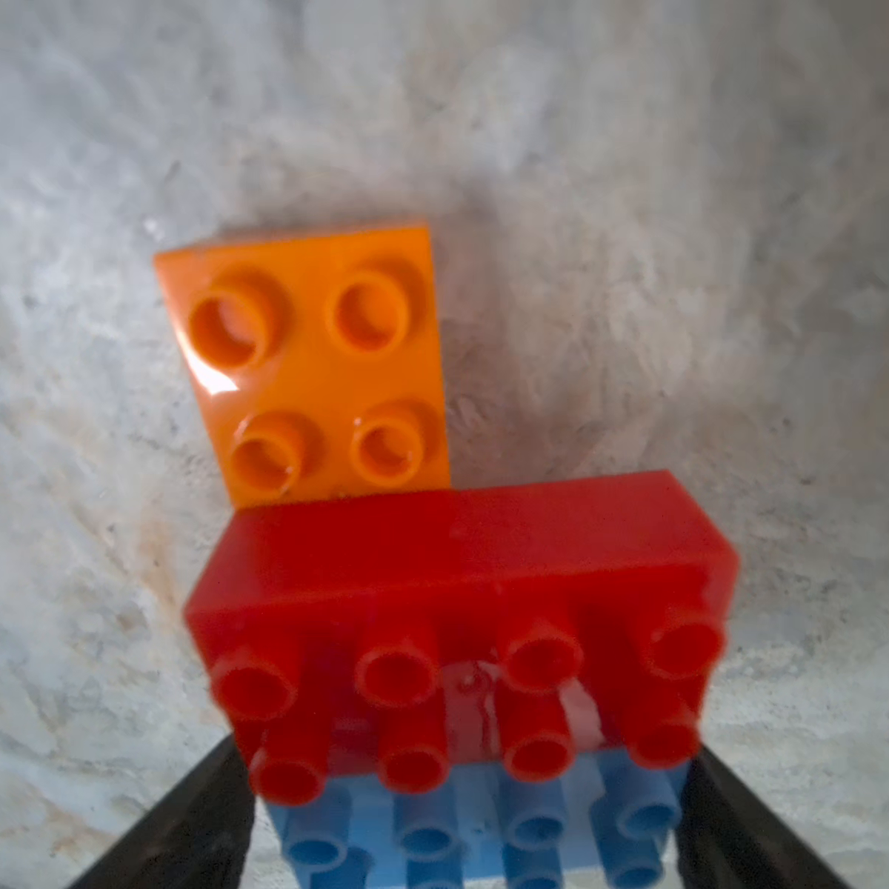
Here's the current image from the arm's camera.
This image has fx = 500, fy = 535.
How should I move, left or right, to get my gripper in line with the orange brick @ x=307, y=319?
left
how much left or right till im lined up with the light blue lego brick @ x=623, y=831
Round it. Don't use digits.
three centimetres right
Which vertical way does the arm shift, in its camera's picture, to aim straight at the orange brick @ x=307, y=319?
up
